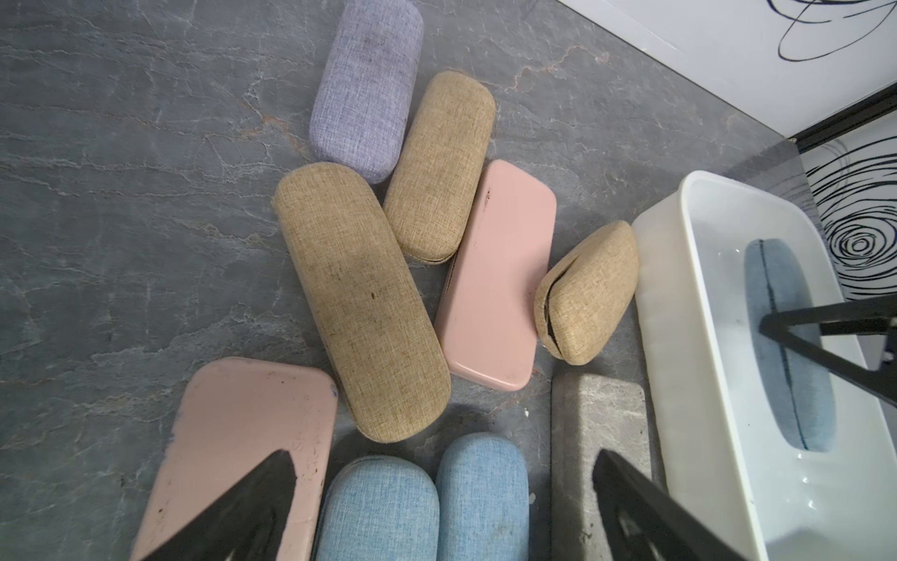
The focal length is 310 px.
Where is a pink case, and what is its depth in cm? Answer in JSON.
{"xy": [484, 326], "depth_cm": 20.8}
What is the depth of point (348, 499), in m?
0.157
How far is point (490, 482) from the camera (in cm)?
18.1
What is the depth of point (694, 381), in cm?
24.1
